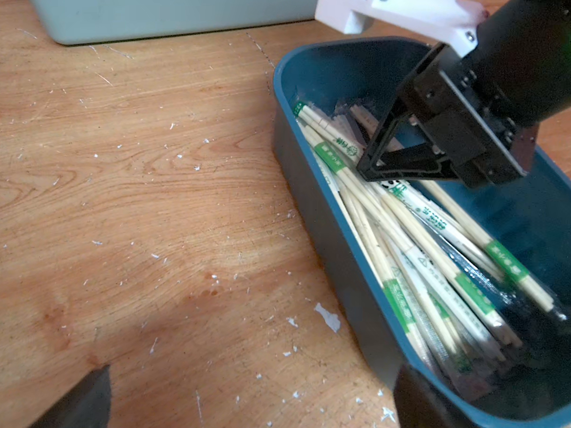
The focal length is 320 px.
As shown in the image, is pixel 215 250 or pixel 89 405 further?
pixel 215 250

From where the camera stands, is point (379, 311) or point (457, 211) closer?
point (379, 311)

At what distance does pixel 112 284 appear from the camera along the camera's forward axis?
187mm

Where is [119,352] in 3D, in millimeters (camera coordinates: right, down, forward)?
(-95, 73, 172)

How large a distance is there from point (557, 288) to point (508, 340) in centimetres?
5.3

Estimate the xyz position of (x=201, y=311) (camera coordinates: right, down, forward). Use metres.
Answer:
(-0.053, 0.056, 0.193)

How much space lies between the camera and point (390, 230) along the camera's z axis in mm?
238

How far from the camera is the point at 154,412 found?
0.163 metres

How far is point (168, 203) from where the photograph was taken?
22.2 cm

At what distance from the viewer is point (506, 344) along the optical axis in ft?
0.724

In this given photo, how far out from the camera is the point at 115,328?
0.580 ft

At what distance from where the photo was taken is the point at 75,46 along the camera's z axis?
27.5 centimetres

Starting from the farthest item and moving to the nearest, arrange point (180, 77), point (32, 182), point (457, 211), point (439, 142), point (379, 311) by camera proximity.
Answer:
point (180, 77), point (457, 211), point (32, 182), point (439, 142), point (379, 311)

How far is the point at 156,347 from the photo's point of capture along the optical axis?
177 mm

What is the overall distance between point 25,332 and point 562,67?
29.2 cm

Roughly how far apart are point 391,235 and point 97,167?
0.223m

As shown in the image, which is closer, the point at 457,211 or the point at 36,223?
the point at 36,223

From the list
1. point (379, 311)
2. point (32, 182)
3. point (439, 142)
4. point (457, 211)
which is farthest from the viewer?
point (457, 211)

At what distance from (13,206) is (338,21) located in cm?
24.1

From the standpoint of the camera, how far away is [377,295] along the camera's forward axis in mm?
159

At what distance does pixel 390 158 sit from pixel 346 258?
0.093 m

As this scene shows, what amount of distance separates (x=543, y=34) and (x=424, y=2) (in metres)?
0.057

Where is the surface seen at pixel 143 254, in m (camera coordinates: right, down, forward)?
(-0.095, 0.025, 0.200)
